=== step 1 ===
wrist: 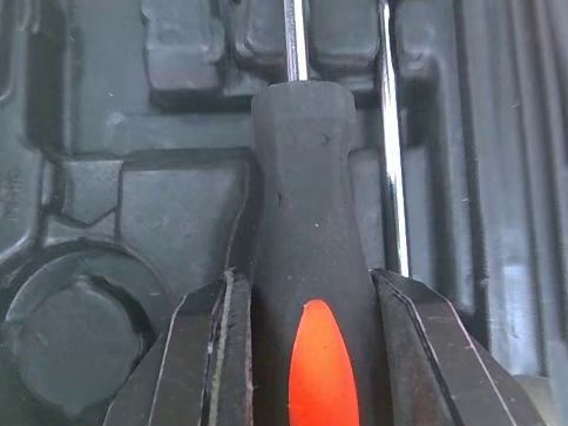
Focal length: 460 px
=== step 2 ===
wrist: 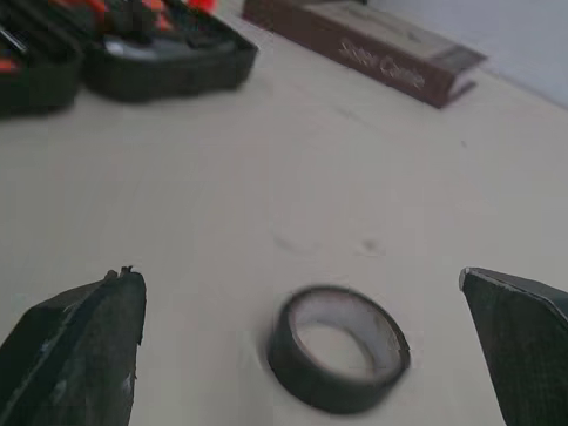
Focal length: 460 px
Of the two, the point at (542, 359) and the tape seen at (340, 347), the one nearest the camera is the point at (542, 359).
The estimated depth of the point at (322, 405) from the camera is 16 cm.
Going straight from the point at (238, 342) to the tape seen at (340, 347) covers 4 cm.
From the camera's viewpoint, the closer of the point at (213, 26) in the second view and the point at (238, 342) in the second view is the point at (238, 342) in the second view.
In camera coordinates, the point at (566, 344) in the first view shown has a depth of 10 cm.
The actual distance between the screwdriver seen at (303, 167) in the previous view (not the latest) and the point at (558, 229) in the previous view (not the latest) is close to 7 cm.
